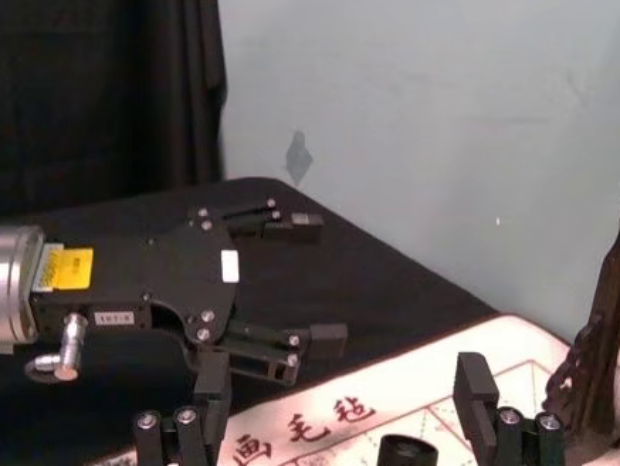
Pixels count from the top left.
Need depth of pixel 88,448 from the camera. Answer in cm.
35.3 centimetres.
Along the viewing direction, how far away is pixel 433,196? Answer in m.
0.559 metres.
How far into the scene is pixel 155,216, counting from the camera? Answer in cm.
70.4 centimetres.
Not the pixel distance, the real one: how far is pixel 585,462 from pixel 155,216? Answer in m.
0.535 metres.
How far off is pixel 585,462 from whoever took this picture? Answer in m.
0.339 metres.
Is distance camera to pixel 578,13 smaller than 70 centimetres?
Yes.
